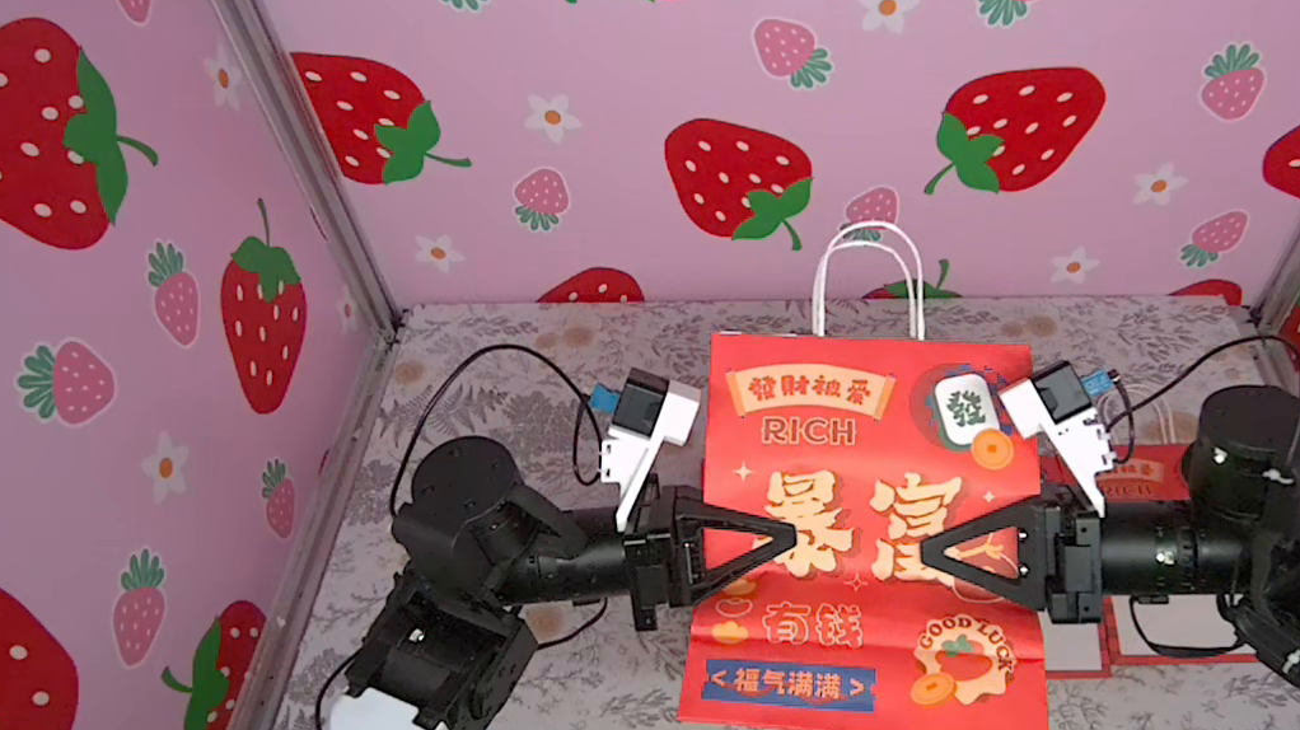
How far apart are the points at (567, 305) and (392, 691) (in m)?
0.802
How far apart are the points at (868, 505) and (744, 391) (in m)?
0.107
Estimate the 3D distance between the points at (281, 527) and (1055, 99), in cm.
98.6
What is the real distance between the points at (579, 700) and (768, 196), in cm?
62.1
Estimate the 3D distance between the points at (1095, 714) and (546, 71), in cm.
87.5
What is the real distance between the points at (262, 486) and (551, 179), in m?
0.473
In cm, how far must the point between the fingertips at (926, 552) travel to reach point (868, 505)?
4.8
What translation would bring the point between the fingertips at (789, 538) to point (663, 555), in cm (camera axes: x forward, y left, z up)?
-5.4, 7.4, -0.2
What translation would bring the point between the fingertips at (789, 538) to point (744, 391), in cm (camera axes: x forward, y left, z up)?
0.1, 2.8, 9.4
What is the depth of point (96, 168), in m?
0.745
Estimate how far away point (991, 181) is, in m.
1.127
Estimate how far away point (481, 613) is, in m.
0.543
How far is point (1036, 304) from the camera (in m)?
1.261
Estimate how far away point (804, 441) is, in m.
0.582
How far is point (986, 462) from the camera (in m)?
0.577
